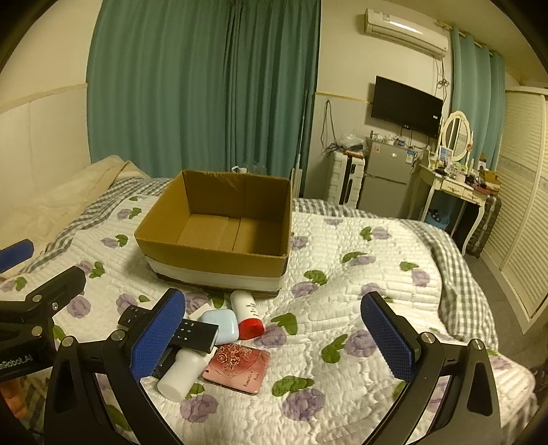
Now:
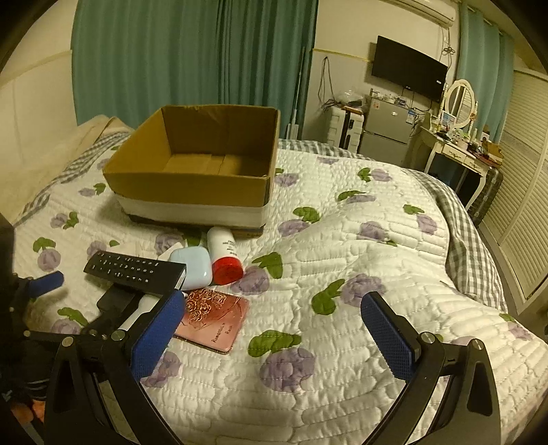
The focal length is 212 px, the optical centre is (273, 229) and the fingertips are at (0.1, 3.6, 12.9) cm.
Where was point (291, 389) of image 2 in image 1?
[307, 418]
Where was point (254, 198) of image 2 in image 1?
[274, 271]
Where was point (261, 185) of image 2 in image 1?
[281, 263]
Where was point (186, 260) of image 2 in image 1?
[217, 321]
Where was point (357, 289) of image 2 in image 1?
[357, 342]
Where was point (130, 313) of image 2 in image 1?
[169, 364]
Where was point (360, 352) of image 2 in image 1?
[359, 390]
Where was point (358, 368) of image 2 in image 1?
[358, 401]
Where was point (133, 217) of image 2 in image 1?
[160, 275]
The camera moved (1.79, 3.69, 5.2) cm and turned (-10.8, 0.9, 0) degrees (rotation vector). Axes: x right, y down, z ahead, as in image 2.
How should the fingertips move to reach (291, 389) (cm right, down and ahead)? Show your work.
Match in image 1: (307, 418)
Lens distortion: too large to triangulate
Depth ~ 13.1 cm
Right of the camera ~ 1.4 cm
Down from the camera ~ 12.5 cm
Offset = (right, down, depth) - fingertips = (1.4, 12.5, 13.1) - (0.1, 3.6, 12.9) = (1.3, 8.9, 0.2) cm
Between the fingers? no
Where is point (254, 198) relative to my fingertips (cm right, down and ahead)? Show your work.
Match in image 1: (274, 271)
Lens distortion: small
Corrected for the turn = (274, 271) rotated by (10.8, -0.9, 0) degrees = (271, 231)
Shift in y = 231 - 198 = 33 px
Pixels from centre = 231 - 229 = 2 px
Depth = (focal length * move down - pixels from centre * move ahead) / shift = (212 * 3.69 - 2 * 5.2) / 33 = (782.28 - 10.4) / 33 = 771.88 / 33 = 23.4 cm
Right of the camera = (x - centre x) * depth / focal length = (254 - 273) * 23.4 / 212 = -2.1 cm
Down from the camera = (y - centre y) * depth / focal length = (198 - 229) * 23.4 / 212 = -3.4 cm
Offset = (right, down, depth) - fingertips = (-2.1, -3.4, 23.4) - (0.1, 3.6, 12.9) = (-2.2, -7.0, 10.5) cm
Between the fingers? no
